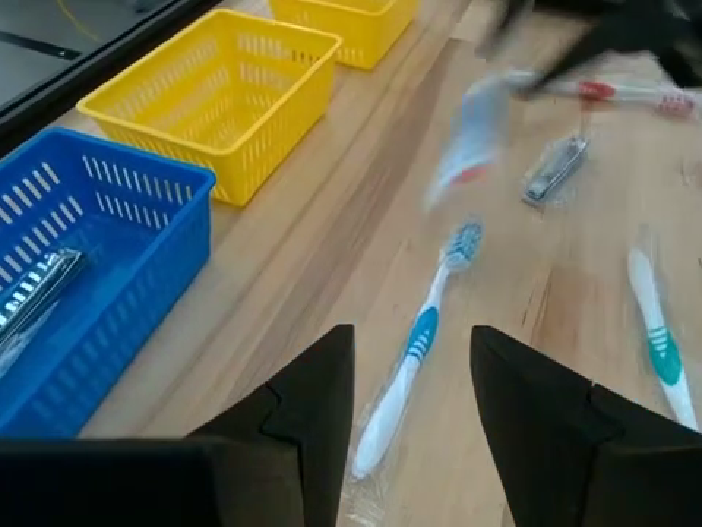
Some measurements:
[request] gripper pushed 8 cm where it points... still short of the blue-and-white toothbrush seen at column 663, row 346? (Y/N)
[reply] Y
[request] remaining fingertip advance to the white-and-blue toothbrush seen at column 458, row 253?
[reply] 16.9 cm
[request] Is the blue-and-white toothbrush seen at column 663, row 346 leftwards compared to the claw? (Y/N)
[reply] N
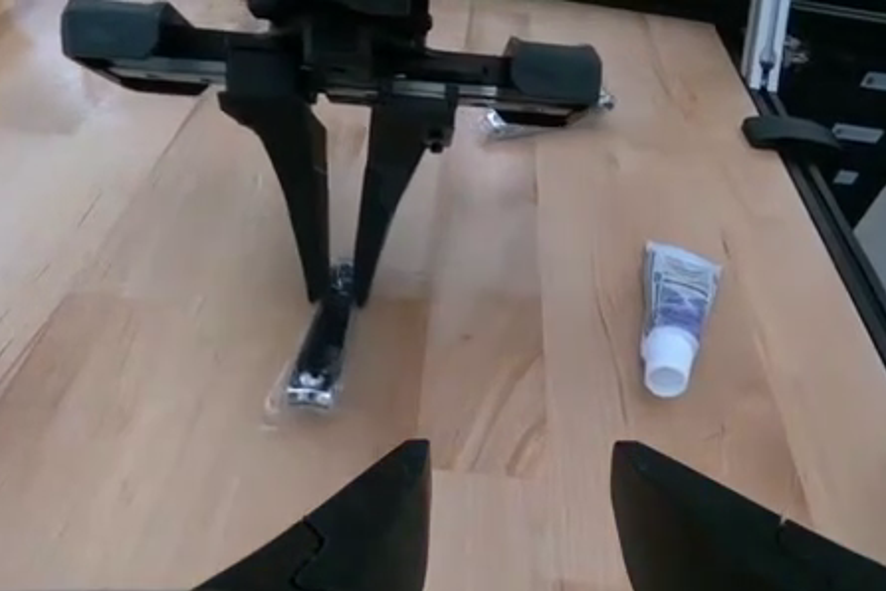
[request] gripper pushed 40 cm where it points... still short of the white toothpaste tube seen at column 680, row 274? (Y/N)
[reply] N
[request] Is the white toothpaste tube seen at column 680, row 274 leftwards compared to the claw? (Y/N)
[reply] N
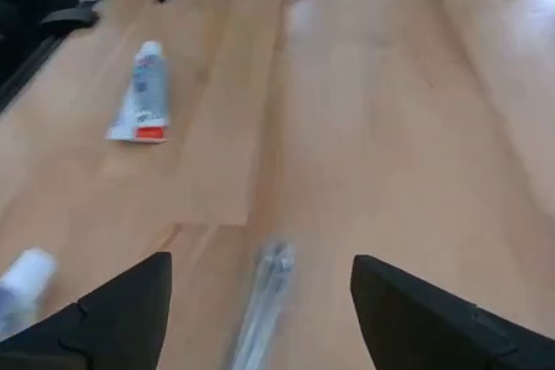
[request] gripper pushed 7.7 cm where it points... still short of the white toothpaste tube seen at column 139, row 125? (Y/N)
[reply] Y
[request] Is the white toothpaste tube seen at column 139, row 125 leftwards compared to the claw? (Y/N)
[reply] Y
